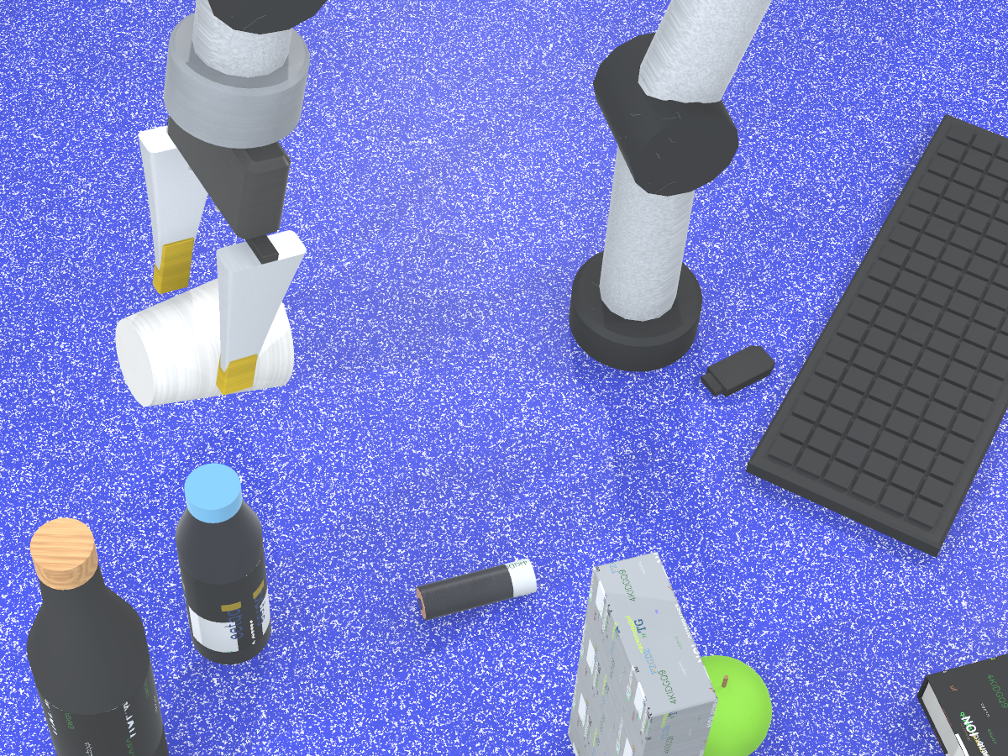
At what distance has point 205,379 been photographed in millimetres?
1190

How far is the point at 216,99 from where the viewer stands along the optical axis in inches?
40.51

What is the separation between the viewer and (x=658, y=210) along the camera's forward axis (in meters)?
1.210

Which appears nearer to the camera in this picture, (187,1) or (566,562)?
(566,562)

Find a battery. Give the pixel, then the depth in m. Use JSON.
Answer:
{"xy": [476, 589], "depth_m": 1.186}

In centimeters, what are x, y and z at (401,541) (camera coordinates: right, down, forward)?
(-6.4, 10.1, 122.7)

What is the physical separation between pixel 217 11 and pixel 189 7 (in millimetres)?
543

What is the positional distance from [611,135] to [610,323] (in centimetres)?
20.7

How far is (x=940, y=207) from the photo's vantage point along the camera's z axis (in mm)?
1394

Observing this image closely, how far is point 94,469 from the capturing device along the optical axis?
1.249 meters

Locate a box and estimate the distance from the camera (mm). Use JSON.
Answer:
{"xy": [638, 669], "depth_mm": 971}

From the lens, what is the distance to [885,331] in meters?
1.327

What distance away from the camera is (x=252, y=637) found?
1.156 m

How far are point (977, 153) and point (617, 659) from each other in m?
0.597

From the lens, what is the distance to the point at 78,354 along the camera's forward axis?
1.303 m

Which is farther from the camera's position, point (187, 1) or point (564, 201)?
point (187, 1)

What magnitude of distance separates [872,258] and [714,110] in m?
0.268

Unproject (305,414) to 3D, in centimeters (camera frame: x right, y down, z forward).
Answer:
(-12.8, 2.4, 128.2)
